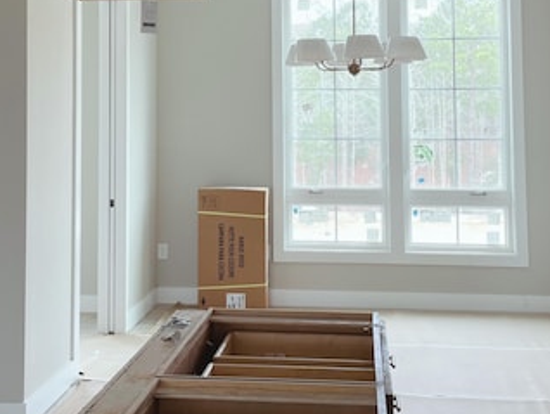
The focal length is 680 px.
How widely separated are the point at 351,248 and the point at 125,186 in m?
1.85

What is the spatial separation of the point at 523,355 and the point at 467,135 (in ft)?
5.82

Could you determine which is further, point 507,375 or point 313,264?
point 313,264

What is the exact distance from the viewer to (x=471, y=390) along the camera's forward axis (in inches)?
153

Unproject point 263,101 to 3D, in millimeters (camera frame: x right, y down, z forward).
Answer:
(-89, -865, 5493)

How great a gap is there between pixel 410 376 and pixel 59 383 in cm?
197

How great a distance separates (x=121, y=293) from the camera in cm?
502

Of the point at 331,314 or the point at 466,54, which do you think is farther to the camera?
the point at 466,54

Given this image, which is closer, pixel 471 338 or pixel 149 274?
pixel 471 338

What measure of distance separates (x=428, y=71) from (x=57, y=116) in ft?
9.68

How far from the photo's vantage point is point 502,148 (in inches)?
208

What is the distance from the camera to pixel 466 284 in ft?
17.7

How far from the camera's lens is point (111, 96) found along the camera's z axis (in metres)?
4.90

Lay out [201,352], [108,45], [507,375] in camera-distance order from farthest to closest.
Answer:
1. [108,45]
2. [507,375]
3. [201,352]

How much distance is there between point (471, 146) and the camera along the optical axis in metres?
5.33

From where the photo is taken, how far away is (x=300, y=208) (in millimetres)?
5591

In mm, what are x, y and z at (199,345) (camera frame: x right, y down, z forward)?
(-228, 420, 2176)

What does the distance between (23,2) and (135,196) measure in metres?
2.11

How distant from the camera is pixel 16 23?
10.8 feet

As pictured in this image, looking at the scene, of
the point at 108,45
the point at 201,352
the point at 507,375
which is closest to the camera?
the point at 201,352

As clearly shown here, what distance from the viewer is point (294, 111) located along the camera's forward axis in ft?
18.1

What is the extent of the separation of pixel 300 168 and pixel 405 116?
3.14 ft

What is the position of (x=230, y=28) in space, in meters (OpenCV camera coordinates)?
(-0.36, -1.46, 5.47)
